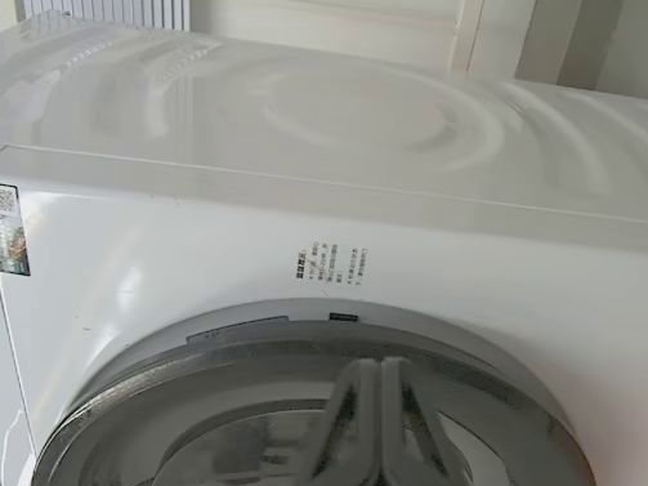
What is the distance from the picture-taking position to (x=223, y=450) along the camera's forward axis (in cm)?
54.9

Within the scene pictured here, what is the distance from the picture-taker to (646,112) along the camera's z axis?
84.0cm

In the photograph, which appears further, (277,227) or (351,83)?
(351,83)

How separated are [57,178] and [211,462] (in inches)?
10.92

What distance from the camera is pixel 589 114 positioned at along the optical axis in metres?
0.784

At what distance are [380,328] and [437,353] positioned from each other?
0.142 feet

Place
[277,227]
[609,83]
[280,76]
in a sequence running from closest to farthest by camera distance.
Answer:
[277,227] < [280,76] < [609,83]

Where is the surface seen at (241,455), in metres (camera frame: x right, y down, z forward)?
(-0.076, 0.195, 0.562)

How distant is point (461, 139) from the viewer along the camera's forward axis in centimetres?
61.1

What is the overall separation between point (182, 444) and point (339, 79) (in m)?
0.452

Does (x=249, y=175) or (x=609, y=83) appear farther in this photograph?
(x=609, y=83)

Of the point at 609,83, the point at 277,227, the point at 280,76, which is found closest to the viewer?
the point at 277,227

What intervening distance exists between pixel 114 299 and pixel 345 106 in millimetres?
319

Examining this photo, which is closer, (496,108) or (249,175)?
(249,175)

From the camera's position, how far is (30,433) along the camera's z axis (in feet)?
1.726

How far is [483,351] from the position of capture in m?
0.452

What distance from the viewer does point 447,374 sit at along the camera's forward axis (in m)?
0.430

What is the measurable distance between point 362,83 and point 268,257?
0.377 m

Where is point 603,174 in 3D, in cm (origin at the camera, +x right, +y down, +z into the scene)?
(25.1, -6.1, 56.7)

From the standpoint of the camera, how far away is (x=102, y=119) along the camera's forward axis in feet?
1.716

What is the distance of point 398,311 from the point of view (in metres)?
0.453

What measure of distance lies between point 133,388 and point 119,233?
0.114m

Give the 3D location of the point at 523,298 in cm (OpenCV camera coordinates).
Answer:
(14.5, 4.1, 45.0)
